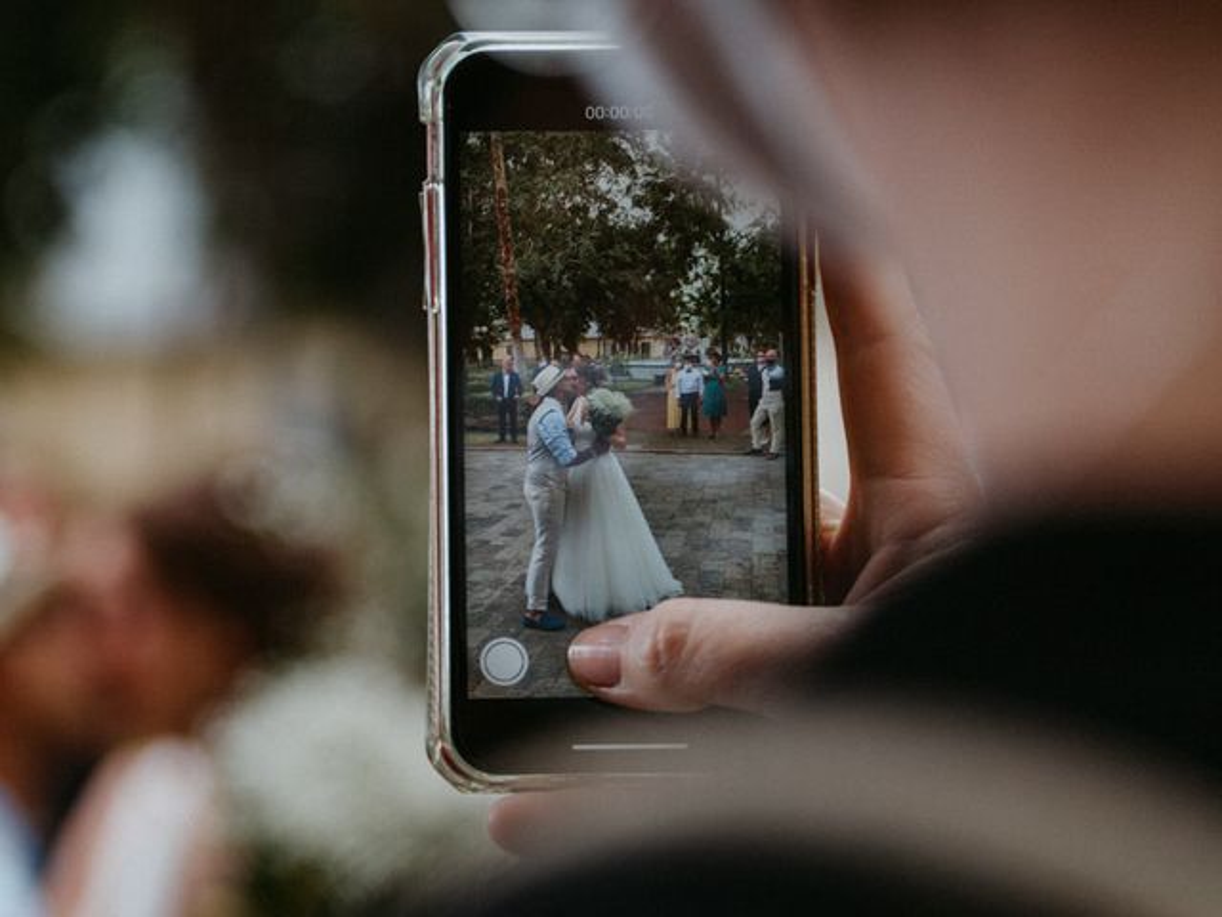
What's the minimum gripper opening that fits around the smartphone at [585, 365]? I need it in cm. 7.5 cm
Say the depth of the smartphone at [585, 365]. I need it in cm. 31.1 cm
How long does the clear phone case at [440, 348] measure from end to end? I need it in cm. 14.8 cm
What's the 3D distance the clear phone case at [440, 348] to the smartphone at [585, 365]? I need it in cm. 3.0 cm
